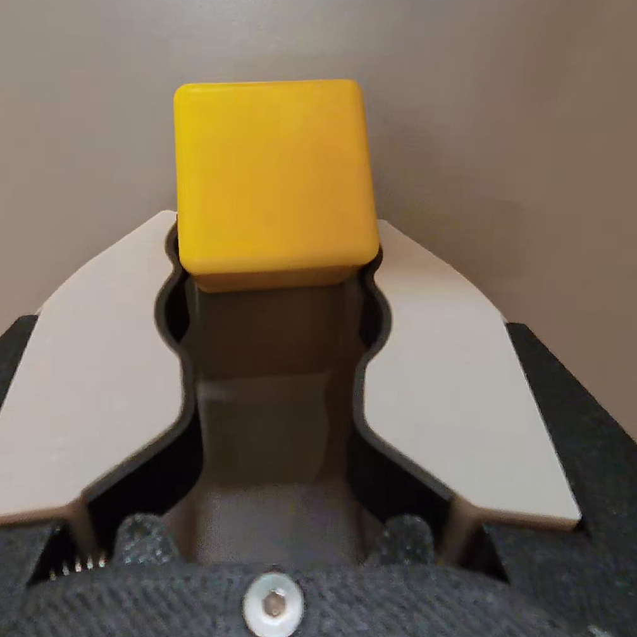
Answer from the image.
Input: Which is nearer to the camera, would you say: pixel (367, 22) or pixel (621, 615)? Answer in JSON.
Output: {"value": "pixel (621, 615)"}
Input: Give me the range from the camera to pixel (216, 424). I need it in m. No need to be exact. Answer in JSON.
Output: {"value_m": 0.14}
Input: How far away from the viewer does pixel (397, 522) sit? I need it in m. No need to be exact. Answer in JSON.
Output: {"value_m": 0.06}
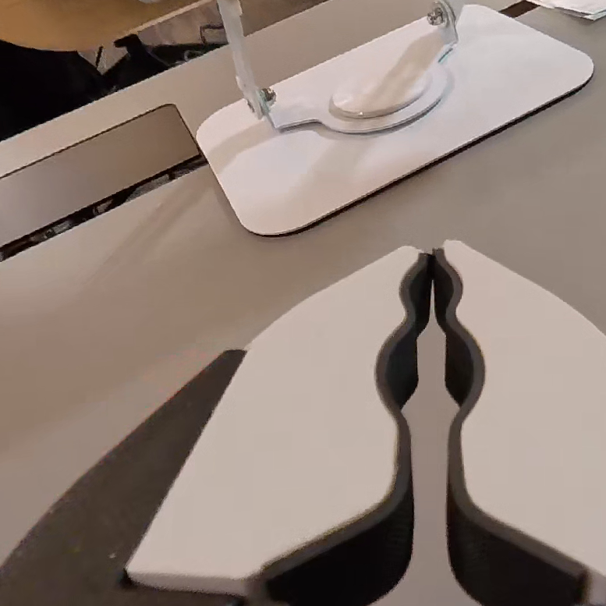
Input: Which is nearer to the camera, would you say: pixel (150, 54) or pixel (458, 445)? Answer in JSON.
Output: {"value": "pixel (458, 445)"}
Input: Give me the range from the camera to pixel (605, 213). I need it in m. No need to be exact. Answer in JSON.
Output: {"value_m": 0.26}
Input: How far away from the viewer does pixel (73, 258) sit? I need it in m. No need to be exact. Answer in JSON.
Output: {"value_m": 0.39}
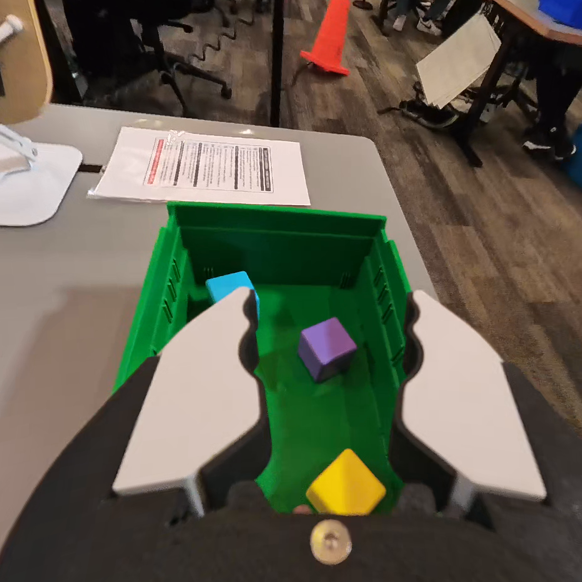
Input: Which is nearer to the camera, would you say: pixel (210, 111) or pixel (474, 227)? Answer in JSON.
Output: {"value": "pixel (474, 227)"}
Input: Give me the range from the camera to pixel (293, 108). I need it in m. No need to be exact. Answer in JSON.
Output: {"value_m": 2.28}
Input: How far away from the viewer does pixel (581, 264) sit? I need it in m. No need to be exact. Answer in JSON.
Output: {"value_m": 1.55}
